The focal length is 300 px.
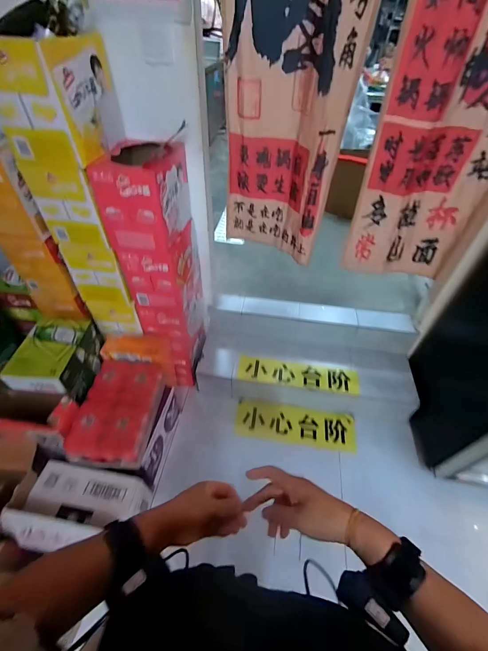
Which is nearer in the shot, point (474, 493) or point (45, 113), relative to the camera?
point (45, 113)

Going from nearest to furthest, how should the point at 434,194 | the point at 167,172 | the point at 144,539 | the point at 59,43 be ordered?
the point at 144,539 → the point at 59,43 → the point at 167,172 → the point at 434,194

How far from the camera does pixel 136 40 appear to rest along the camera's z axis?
0.899 m

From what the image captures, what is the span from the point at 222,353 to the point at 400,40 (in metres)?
1.452

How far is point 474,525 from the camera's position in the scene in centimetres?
143.2

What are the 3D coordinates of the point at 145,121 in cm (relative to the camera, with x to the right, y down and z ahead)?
(-34.5, -71.8, 105.2)

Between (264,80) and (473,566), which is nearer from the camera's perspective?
(264,80)

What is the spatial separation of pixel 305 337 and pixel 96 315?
3.655 ft

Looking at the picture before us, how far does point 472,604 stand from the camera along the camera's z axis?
0.309 metres

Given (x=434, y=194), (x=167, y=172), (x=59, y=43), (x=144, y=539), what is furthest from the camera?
(x=434, y=194)

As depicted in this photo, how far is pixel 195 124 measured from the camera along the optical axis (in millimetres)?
1052

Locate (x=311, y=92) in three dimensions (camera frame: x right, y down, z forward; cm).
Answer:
(23.0, -79.1, 101.6)

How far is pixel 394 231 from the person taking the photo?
137.9cm

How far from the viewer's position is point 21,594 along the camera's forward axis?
0.991 feet

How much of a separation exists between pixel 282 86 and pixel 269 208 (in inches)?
18.97

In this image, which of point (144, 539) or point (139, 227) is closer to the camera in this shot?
point (144, 539)

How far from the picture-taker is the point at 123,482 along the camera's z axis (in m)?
1.181

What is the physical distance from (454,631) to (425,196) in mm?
1408

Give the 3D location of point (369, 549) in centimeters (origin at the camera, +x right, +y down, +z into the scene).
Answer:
(14.0, 24.9, 33.3)

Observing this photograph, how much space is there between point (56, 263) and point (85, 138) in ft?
1.789

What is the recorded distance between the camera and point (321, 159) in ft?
3.649

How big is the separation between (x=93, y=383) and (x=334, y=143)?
1.374m

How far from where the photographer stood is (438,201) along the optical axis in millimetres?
1293
